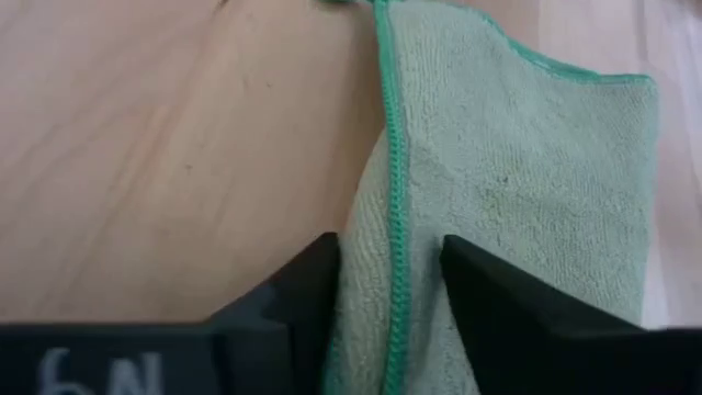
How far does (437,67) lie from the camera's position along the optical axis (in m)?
0.131

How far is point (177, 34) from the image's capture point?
10.5 cm

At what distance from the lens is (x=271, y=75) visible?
11.5 cm

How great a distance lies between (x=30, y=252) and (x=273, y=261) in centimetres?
5.4

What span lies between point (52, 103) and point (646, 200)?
23.2 centimetres

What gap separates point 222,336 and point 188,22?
0.104m

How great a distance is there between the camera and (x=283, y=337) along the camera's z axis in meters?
0.060

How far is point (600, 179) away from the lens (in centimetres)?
15.9

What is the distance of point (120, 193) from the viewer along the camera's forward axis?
0.088m

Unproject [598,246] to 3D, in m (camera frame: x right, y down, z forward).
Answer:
(0.102, 0.021, 0.145)

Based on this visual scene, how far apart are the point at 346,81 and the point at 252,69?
0.032 meters

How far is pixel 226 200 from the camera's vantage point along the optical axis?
9.9 centimetres

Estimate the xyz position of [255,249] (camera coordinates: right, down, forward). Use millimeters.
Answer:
(-26, 15, 98)

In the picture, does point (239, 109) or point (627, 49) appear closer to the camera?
point (239, 109)

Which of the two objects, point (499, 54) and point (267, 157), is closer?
point (267, 157)

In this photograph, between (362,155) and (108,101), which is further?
(362,155)

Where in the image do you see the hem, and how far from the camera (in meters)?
(391, 198), 0.102 meters

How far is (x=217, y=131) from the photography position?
0.337 feet
